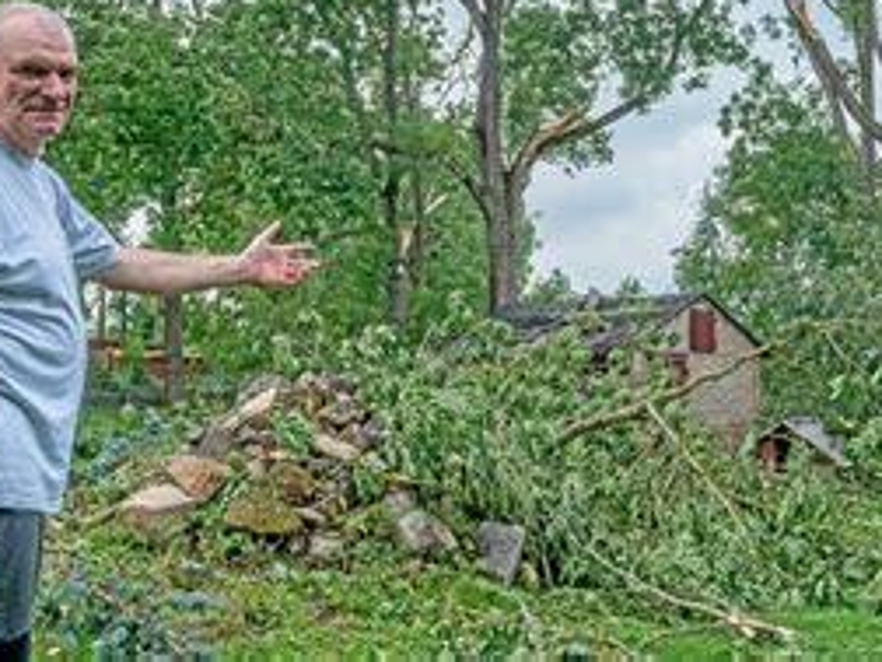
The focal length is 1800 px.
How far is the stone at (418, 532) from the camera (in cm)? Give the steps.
Edges: (392, 511), (454, 549)
Physical span ≈ 27.5 cm
Span in the image = √((454 - 392)² + (549 - 511)²) = 73 px
Distance from the camera = focal length · physical span / span in the image = 1800 · 27.5 / 73 = 678.1 cm
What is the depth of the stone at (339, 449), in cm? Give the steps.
Edges: (311, 438), (360, 456)
Physical span ≈ 21.2 cm
Span in the image = √((360 - 311)² + (456 - 438)²) = 52 px
Distance from the camera = focal length · physical span / span in the image = 1800 · 21.2 / 52 = 733.8 cm
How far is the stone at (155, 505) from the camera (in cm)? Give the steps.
Edges: (113, 508), (194, 508)
Physical span ≈ 30.9 cm
Span in the image = 194 - 113 = 81 px
Distance from the camera = focal length · physical span / span in the image = 1800 · 30.9 / 81 = 686.7 cm
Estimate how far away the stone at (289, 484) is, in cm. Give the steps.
Edges: (270, 470), (314, 499)
Physical span ≈ 21.2 cm
Span in the image = √((314 - 270)² + (499 - 470)²) = 53 px
Distance from the camera = focal length · physical span / span in the image = 1800 · 21.2 / 53 = 720.0 cm
